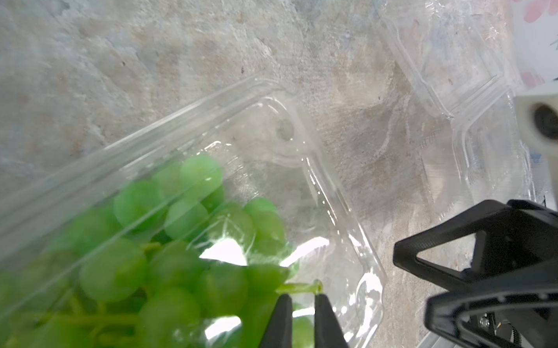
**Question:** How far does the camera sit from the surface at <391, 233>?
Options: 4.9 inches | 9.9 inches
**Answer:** 9.9 inches

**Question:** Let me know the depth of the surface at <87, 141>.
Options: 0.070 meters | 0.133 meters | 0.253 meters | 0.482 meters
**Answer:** 0.133 meters

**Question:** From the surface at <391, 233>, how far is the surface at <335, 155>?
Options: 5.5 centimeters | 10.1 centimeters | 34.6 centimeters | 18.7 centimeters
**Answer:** 10.1 centimeters

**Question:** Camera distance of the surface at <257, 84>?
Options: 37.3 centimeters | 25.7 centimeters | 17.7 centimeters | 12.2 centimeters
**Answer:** 17.7 centimeters

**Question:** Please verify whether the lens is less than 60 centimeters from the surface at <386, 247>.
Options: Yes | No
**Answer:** Yes

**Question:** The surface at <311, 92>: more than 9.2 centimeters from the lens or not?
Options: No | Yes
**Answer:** Yes

